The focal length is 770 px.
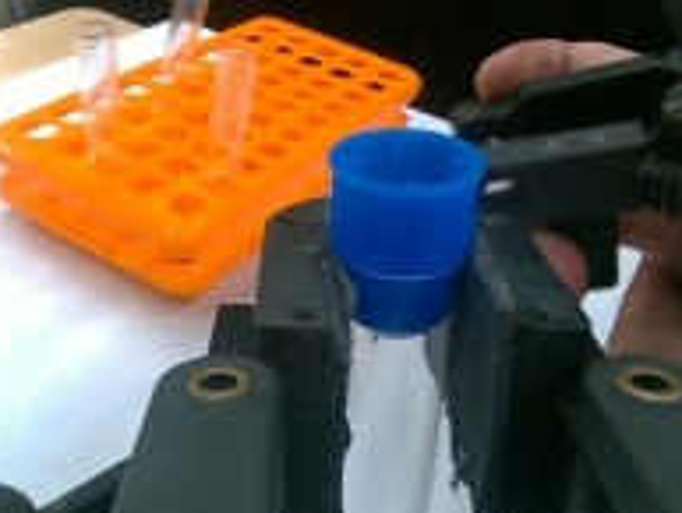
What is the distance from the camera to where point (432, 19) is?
1093mm

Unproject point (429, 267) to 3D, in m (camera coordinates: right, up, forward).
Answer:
(0.010, -0.001, 0.092)

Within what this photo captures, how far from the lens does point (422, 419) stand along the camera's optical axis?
96 mm

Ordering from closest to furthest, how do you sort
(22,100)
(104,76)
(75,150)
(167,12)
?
(104,76) → (75,150) → (22,100) → (167,12)

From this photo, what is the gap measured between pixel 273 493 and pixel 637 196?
0.14m

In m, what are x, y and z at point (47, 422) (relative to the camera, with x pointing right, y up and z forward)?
(-0.110, -0.062, 0.282)

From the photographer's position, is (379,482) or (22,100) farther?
(22,100)

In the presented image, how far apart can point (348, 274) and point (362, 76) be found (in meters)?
0.39

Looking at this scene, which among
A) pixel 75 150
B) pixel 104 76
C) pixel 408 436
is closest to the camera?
pixel 408 436

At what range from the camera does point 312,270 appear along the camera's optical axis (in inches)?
3.54

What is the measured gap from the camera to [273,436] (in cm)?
6.5

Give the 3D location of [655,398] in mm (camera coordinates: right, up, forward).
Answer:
(29, -13, 71)

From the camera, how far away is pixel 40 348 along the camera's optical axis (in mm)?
311

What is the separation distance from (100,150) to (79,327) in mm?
80

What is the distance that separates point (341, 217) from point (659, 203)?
106 millimetres

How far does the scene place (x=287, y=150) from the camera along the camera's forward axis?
38.1 cm

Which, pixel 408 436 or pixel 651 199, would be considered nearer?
pixel 408 436

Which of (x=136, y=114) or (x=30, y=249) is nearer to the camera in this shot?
(x=30, y=249)

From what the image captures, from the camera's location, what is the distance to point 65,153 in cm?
35.3

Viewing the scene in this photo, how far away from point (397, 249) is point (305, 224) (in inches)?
0.65

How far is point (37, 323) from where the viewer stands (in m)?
0.32

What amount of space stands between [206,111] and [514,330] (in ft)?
1.12

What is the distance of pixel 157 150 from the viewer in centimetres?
36.3
